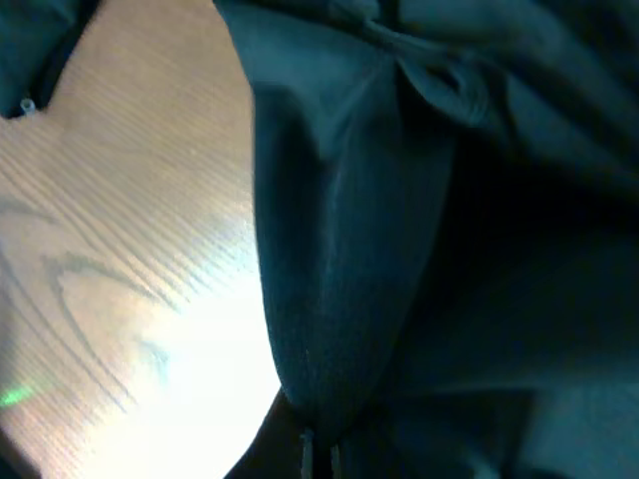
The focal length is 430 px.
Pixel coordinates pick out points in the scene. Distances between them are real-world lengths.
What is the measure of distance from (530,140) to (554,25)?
2.09 inches

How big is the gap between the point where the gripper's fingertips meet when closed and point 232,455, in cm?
21.3

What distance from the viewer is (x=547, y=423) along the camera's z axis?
207 millimetres

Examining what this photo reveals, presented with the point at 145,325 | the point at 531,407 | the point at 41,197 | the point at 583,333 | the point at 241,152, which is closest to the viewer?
the point at 583,333

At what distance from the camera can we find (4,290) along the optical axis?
0.338 metres

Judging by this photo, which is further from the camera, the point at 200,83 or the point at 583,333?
the point at 200,83

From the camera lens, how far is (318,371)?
8.6 cm

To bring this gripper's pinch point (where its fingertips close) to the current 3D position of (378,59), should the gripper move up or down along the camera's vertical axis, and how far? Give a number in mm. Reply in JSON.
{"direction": "up", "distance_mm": 119}

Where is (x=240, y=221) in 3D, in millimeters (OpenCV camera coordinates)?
(-48, -11, 260)

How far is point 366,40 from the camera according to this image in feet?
0.702

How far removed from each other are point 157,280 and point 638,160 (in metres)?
0.270

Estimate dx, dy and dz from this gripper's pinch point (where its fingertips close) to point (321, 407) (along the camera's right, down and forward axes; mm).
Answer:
(1, -6, -21)

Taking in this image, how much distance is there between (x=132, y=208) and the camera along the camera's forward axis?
28.8 cm

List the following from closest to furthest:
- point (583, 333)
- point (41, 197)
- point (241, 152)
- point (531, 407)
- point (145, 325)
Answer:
1. point (583, 333)
2. point (531, 407)
3. point (241, 152)
4. point (145, 325)
5. point (41, 197)

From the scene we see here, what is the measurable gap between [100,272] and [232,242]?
11.0cm

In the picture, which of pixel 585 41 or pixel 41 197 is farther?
pixel 41 197

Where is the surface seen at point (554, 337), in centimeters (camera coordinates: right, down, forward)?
(10.1, 4.2, 18.5)

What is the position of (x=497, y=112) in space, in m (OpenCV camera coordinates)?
(0.080, -0.057, 0.195)

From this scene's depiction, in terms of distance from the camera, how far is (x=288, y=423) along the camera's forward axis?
0.229ft

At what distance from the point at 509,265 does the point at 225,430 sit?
0.198 metres

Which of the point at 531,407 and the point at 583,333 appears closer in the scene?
the point at 583,333

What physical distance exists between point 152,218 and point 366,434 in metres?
0.249

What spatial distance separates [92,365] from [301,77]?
250 mm

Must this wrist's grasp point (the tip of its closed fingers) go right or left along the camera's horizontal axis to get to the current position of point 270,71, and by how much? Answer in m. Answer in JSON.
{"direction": "left", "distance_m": 0.025}

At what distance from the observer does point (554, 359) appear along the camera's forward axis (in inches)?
7.28

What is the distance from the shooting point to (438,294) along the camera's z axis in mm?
199

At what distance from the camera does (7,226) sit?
1.089 ft
